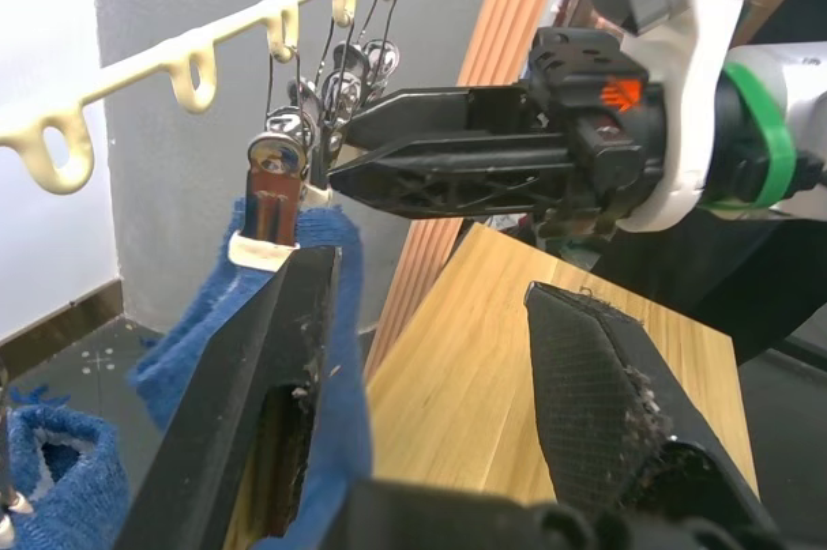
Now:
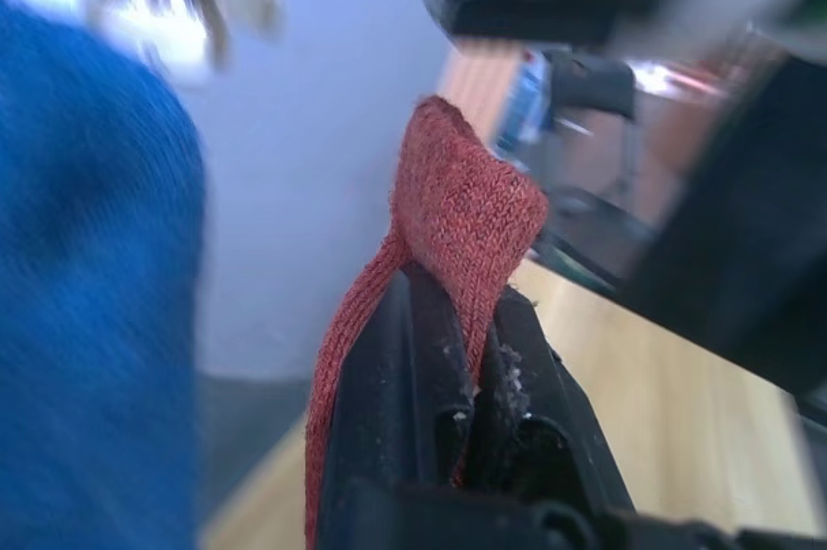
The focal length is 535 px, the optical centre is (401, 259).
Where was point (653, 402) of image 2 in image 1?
hidden
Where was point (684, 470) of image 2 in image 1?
hidden
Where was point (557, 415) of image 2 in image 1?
on the gripper
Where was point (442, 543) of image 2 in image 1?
on the gripper
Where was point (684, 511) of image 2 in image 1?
hidden
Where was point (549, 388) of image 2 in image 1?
on the gripper
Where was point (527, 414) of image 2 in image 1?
on the gripper
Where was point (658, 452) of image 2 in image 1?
hidden
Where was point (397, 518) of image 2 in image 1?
on the gripper
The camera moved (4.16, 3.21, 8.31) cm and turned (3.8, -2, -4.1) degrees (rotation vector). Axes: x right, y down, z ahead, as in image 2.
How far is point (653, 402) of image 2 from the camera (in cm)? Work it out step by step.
Match in image 1: hidden, so can't triangulate
Depth ~ 39.1 cm
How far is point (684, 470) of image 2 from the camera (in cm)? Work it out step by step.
Match in image 1: hidden, so can't triangulate
Depth ~ 34.0 cm
